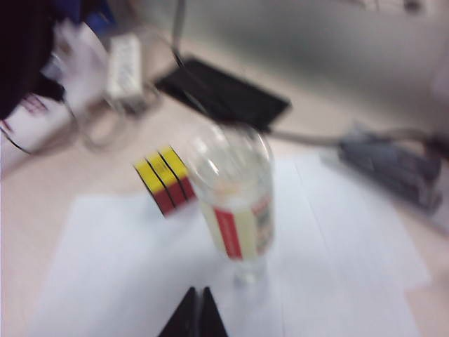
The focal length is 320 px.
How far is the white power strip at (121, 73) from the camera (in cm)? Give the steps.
True size ≈ 6.4 cm
Opposite edges: (108, 75), (142, 72)
Size in the image = sqrt((142 - 108)^2 + (75 - 72)^2) = 34 px
Depth = focal length * true size / size in the image = 320 * 6.4 / 34 = 60.2 cm
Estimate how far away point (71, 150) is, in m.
0.549
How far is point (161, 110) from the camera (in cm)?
58.2
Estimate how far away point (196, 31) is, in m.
0.668
